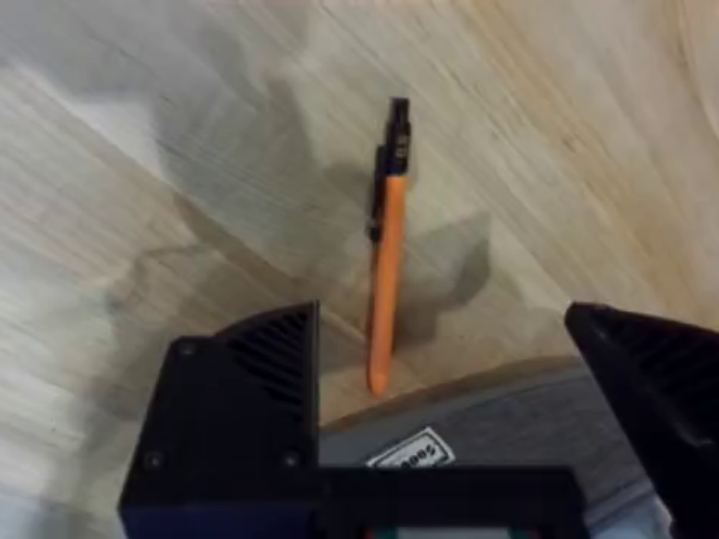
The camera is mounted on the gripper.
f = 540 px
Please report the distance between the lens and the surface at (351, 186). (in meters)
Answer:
0.246 meters
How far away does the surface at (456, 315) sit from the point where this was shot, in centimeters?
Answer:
29.7 centimeters
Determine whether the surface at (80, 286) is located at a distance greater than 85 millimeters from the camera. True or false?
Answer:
true
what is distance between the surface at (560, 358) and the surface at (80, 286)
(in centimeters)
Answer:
27.7 centimeters
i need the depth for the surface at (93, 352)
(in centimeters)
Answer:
21.4 centimeters
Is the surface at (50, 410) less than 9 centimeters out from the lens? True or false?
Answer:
false
